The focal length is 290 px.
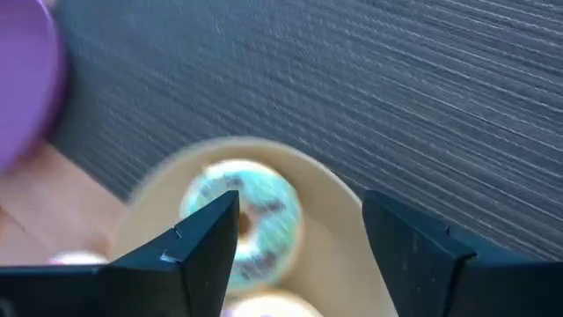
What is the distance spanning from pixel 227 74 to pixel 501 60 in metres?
0.19

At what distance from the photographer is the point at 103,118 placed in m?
0.26

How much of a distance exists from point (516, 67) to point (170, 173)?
246 millimetres

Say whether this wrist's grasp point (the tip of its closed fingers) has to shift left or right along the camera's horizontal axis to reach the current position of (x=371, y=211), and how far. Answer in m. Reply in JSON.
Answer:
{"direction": "right", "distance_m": 0.022}

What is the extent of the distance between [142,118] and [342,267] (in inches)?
8.03

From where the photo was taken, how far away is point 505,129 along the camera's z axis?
176 millimetres

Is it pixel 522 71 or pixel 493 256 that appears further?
pixel 522 71

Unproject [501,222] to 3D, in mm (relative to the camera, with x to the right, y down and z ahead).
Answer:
(133, 38, 170)

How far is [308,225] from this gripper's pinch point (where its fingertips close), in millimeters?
92

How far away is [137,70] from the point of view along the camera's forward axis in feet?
0.86

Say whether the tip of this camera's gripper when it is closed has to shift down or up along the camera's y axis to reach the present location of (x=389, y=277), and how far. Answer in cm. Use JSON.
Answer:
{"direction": "down", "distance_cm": 1.9}

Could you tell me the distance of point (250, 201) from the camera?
185mm

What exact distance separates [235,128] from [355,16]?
0.12 m

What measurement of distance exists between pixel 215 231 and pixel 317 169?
12.1cm

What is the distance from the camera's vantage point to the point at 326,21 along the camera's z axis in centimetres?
21.8

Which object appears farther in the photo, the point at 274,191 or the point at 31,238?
the point at 31,238

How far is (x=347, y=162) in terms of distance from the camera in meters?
0.20

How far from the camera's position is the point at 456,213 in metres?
0.18

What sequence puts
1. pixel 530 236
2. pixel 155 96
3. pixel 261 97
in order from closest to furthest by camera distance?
pixel 530 236
pixel 261 97
pixel 155 96

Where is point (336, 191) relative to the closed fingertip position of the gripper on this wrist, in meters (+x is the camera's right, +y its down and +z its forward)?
(0.026, 0.003, 0.077)

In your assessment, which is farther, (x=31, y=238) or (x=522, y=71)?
(x=31, y=238)

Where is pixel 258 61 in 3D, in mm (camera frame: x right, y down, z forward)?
(-18, -78, 229)

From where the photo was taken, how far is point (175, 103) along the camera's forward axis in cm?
24.4

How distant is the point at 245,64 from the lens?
0.23 metres

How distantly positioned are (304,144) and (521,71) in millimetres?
145

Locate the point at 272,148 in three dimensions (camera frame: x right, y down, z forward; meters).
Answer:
(-0.005, -0.007, 0.193)

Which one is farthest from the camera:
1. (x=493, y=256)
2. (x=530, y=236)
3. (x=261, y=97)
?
(x=261, y=97)
